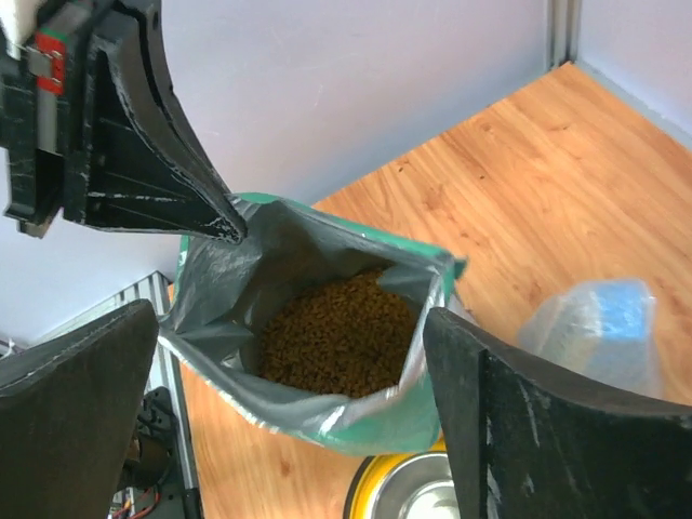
Input: I'd like the distance from the camera to the spot at [639, 36].
Output: 0.588 m
Input: What's the camera depth reading for the spot at [129, 157]?
Output: 0.194 m
Input: In this picture, how far from the camera is the spot at [131, 421]?
Output: 0.124 m
Input: Would you say the spot at [488, 311] or the spot at [610, 309] is farther from the camera?
Output: The spot at [488, 311]
Input: What's the as-the-crow-flies distance from the spot at [488, 311] to the spot at [207, 170]?
Output: 0.419 m
